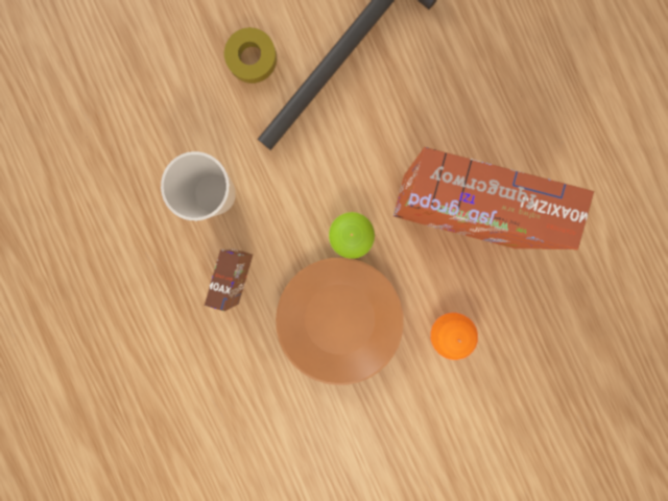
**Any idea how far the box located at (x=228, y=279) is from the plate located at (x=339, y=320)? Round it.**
17 centimetres

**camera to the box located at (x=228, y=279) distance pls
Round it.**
64 centimetres

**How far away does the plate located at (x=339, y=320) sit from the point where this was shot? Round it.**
72 centimetres

